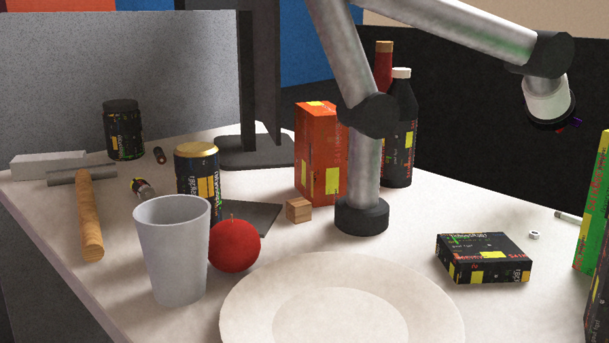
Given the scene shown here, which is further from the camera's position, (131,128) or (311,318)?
(131,128)

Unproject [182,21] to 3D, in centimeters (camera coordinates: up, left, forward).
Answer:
(34.7, 28.3, 110.3)

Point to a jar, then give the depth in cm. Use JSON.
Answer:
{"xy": [123, 129], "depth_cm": 90.5}

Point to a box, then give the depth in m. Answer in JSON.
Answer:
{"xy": [482, 258], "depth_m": 0.538}

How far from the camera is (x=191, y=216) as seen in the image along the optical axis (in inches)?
20.55

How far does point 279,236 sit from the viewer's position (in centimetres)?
64.2

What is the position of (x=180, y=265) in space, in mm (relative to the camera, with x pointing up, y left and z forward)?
(-93, 123, 472)

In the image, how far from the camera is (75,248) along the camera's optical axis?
0.607 meters

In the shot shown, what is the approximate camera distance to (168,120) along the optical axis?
1144mm

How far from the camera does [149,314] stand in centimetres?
48.3

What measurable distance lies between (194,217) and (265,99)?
1.082 ft

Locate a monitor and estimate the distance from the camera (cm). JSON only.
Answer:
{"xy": [257, 92], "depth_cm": 88.5}

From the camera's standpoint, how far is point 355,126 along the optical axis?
601mm

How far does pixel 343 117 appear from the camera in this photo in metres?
0.621

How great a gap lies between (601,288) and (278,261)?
315 millimetres

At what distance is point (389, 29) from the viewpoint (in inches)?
50.81

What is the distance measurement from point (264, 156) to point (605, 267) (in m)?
0.628

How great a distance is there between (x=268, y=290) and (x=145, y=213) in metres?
0.152

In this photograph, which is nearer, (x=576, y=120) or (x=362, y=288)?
(x=362, y=288)
